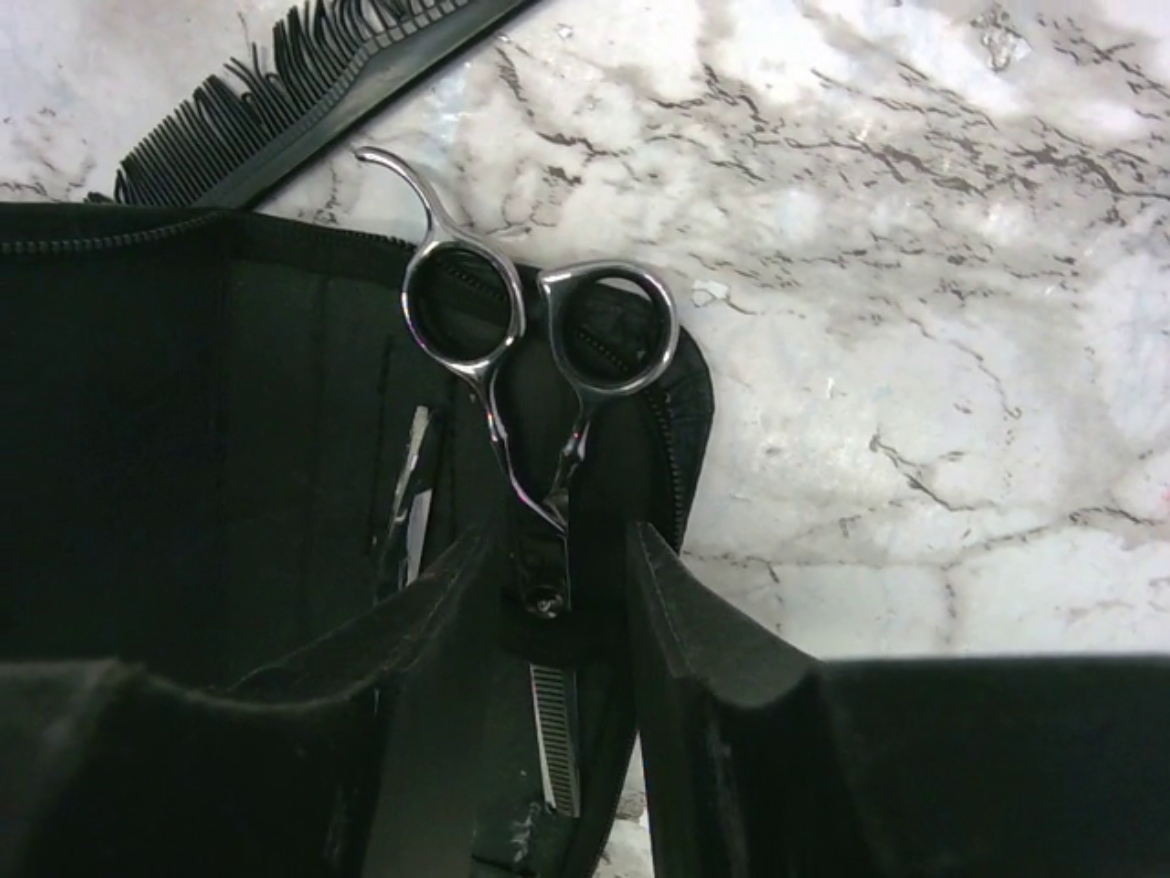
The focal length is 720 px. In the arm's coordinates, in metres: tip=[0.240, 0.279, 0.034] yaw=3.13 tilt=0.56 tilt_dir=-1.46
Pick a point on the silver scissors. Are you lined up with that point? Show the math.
Silver scissors: pixel (545, 580)
Going straight down, the gripper lands at: (566, 514)
Error right in the image ≈ -0.006 m
Error up in the image ≈ -0.017 m
Image right, in the arm's axes = (cos(yaw), sin(yaw)) = (cos(3.13), sin(3.13)) = (-1.000, 0.012)
Image up, in the arm's axes = (-sin(yaw), cos(yaw)) = (-0.012, -1.000)
Move = error right · image right + error up · image up = -0.006 · (-1.000, 0.012) + (-0.017) · (-0.012, -1.000) = (0.006, 0.017) m
Goal = tip + move = (0.240, 0.279) + (0.006, 0.017) = (0.246, 0.296) m
Distance to move = √(0.006² + 0.017²) = 0.018 m
Lined up (within 0.02 m)? 0.018 < 0.02, so yes
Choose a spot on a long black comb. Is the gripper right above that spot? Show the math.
Long black comb: pixel (348, 55)
Going straight down, the gripper lands at: (566, 514)
Error right in the image ≈ -0.041 m
Error up in the image ≈ 0.094 m
Image right, in the arm's axes = (cos(yaw), sin(yaw)) = (cos(3.13), sin(3.13)) = (-1.000, 0.012)
Image up, in the arm's axes = (-sin(yaw), cos(yaw)) = (-0.012, -1.000)
Move = error right · image right + error up · image up = -0.041 · (-1.000, 0.012) + 0.094 · (-0.012, -1.000) = (0.040, -0.094) m
Goal = tip + move = (0.240, 0.279) + (0.040, -0.094) = (0.280, 0.185) m
Distance to move = √(0.040² + (-0.094)²) = 0.102 m
Lined up (within 0.02 m)? 0.102 ≥ 0.02, so no
